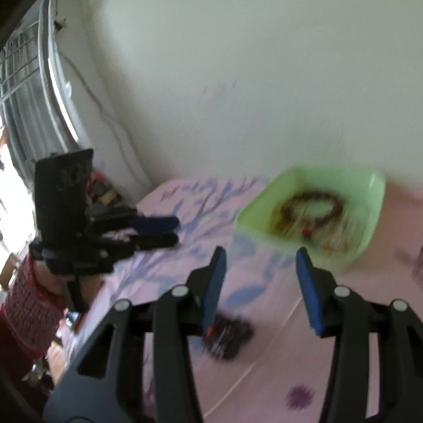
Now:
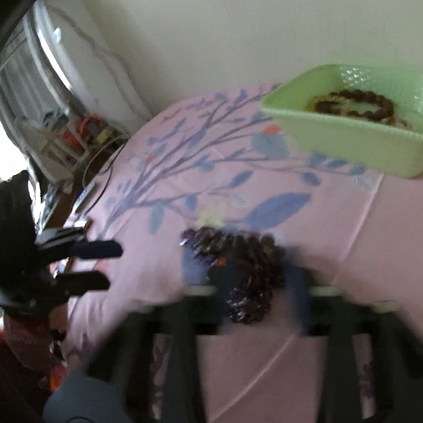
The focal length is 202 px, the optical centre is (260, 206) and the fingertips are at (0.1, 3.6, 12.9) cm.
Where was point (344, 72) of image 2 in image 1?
[307, 174]
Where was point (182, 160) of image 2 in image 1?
[180, 246]
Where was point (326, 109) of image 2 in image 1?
[287, 216]
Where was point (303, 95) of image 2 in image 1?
[271, 202]
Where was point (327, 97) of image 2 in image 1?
[290, 203]
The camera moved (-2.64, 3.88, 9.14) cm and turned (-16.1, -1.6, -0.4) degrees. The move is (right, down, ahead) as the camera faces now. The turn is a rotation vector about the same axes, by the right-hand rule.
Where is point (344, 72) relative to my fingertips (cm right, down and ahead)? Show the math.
Same point in image 1: (307, 174)
Lens distortion: too large to triangulate
Estimated depth: about 21.9 cm
Right of the camera: about 11.8 cm
Down from the camera: about -18.7 cm
Offset = (right, down, depth) - fingertips = (11.8, -18.7, 21.9) - (0.1, 3.6, 12.9) = (11.7, -22.3, 9.0) cm
Between the fingers? no
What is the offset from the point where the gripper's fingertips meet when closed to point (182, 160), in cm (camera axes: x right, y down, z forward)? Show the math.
Same point in image 1: (180, 246)
Lens distortion: too large to triangulate
Estimated depth: about 26.8 cm
Right of the camera: about -11.2 cm
Down from the camera: about -6.6 cm
Offset = (right, down, depth) - fingertips = (-11.2, -6.6, 26.8) - (0.1, 3.6, 12.9) = (-11.3, -10.2, 13.9) cm
Between the fingers? no
